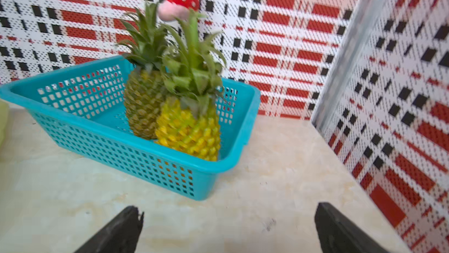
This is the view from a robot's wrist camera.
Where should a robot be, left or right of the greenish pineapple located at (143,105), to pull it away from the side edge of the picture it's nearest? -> Right.
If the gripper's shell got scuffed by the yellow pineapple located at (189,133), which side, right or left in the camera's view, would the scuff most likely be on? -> Left.
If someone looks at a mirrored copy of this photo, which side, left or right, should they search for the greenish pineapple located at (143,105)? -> Right.
